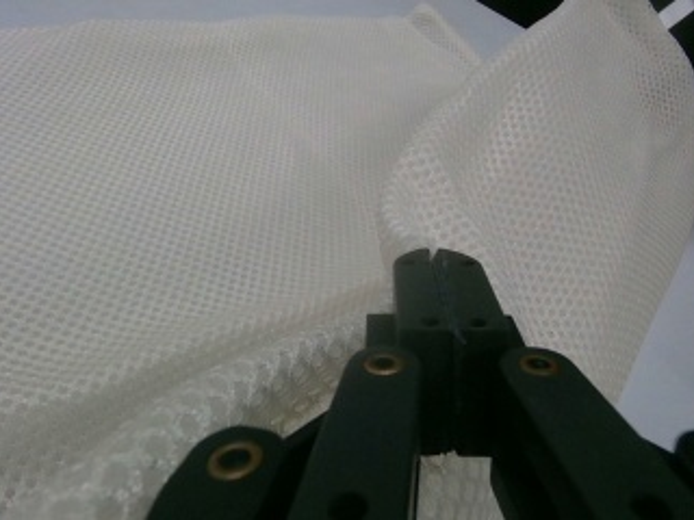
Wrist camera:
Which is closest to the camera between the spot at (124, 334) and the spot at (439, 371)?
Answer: the spot at (439, 371)
